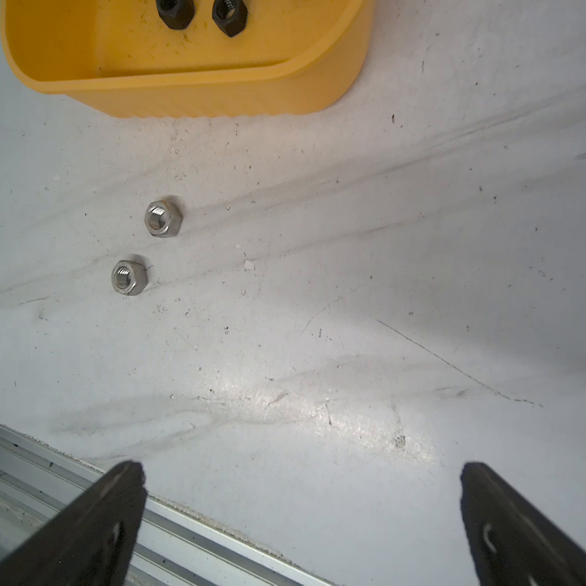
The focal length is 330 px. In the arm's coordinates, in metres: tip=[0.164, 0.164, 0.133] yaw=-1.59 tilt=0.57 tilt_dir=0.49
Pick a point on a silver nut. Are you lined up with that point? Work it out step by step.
Silver nut: pixel (163, 216)
Spot straight below the gripper: (360, 384)
Gap right in the image ~ -0.150 m
Gap up in the image ~ 0.109 m
Image right, in the arm's axes = (cos(yaw), sin(yaw)) = (cos(-1.59), sin(-1.59)) = (-0.019, -1.000)
Image up, in the arm's axes = (-sin(yaw), cos(yaw)) = (1.000, -0.019)
Move = gap right * image right + gap up * image up = -0.150 * (-0.019, -1.000) + 0.109 * (1.000, -0.019) = (0.112, 0.148) m
Goal = tip + move = (0.164, 0.164) + (0.112, 0.148) = (0.276, 0.312) m
Distance to move = sqrt(0.112**2 + 0.148**2) = 0.186 m
Lined up (within 0.02 m)? 0.186 >= 0.02, so no
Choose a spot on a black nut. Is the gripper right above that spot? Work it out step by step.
Black nut: pixel (231, 23)
Spot straight below the gripper: (360, 384)
Gap right in the image ~ -0.084 m
Gap up in the image ~ 0.224 m
Image right, in the arm's axes = (cos(yaw), sin(yaw)) = (cos(-1.59), sin(-1.59)) = (-0.019, -1.000)
Image up, in the arm's axes = (-sin(yaw), cos(yaw)) = (1.000, -0.019)
Move = gap right * image right + gap up * image up = -0.084 * (-0.019, -1.000) + 0.224 * (1.000, -0.019) = (0.226, 0.080) m
Goal = tip + move = (0.164, 0.164) + (0.226, 0.080) = (0.390, 0.244) m
Distance to move = sqrt(0.226**2 + 0.080**2) = 0.240 m
Lined up (within 0.02 m)? 0.240 >= 0.02, so no
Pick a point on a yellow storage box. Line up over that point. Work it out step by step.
Yellow storage box: pixel (101, 52)
Spot straight below the gripper: (360, 384)
Gap right in the image ~ -0.210 m
Gap up in the image ~ 0.237 m
Image right, in the arm's axes = (cos(yaw), sin(yaw)) = (cos(-1.59), sin(-1.59)) = (-0.019, -1.000)
Image up, in the arm's axes = (-sin(yaw), cos(yaw)) = (1.000, -0.019)
Move = gap right * image right + gap up * image up = -0.210 * (-0.019, -1.000) + 0.237 * (1.000, -0.019) = (0.241, 0.205) m
Goal = tip + move = (0.164, 0.164) + (0.241, 0.205) = (0.405, 0.369) m
Distance to move = sqrt(0.241**2 + 0.205**2) = 0.316 m
Lined up before the move (within 0.02 m)? 0.316 >= 0.02, so no
